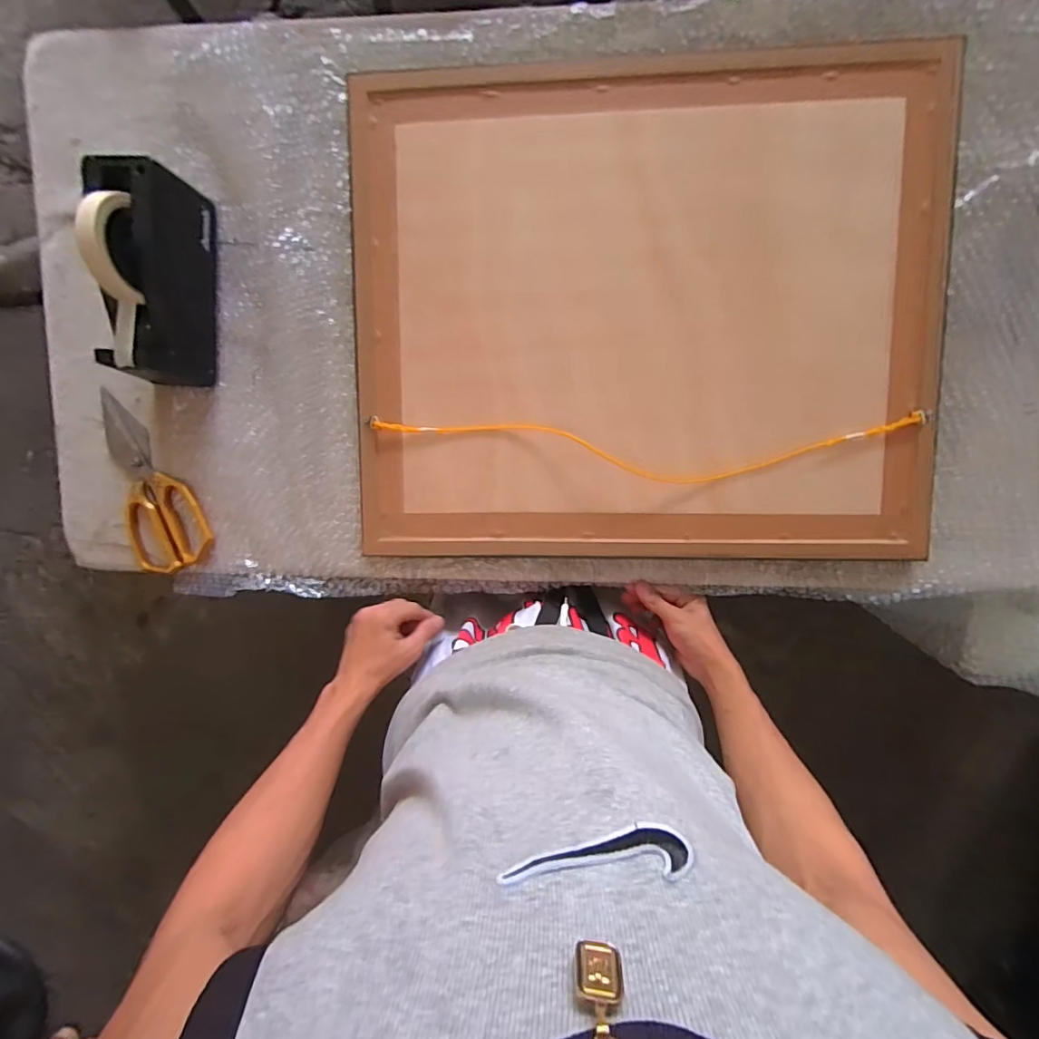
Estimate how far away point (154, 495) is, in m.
0.593
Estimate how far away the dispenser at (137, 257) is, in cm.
51.5
